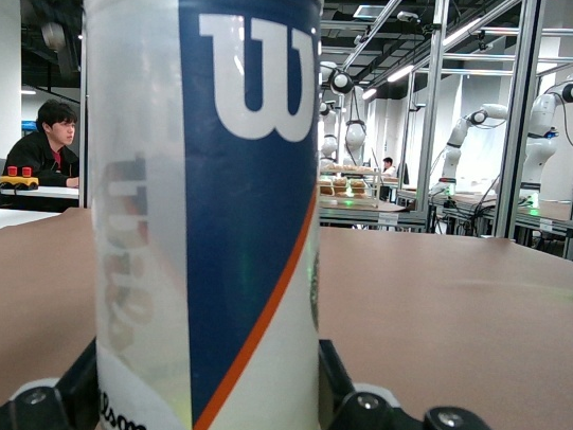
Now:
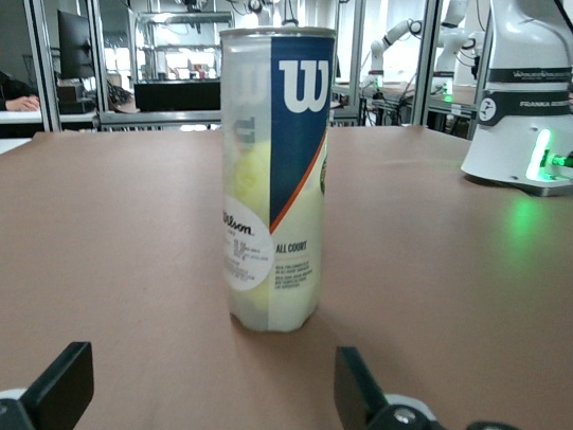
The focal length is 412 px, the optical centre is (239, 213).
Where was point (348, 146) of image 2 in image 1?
[412, 255]
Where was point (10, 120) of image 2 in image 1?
[63, 195]
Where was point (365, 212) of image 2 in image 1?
[433, 359]
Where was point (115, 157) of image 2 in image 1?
hidden
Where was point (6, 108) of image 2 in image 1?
[66, 184]
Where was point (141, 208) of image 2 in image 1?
hidden
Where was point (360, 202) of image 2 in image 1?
[425, 340]
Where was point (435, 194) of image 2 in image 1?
[547, 340]
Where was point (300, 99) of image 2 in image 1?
[253, 106]
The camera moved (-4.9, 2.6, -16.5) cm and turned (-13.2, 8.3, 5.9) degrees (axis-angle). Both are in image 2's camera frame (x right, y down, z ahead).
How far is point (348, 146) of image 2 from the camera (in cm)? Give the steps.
In image 1: (412, 255)
Lens distortion: small
Without the rotation = (412, 255) rotated by (13.2, -8.3, -5.9) degrees = (345, 146)
Disparity in x = 345 - 348 = -3 px, too small to triangulate
Estimated depth ≈ 101.6 cm
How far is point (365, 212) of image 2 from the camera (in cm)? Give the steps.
In image 1: (433, 359)
Lens distortion: small
Without the rotation = (433, 359) rotated by (13.2, -8.3, -5.9) degrees = (365, 238)
Disparity in y = 238 - 212 = 26 px
Pixels from centre = 238 - 213 = 25 px
Depth = (focal length * move down - pixels from centre * move ahead) / disparity = (412 * 2.6 - 25 * (-16.5)) / 26 = (1071.2 - (-412.5)) / 26 = 1483.7 / 26 = 57.1 cm
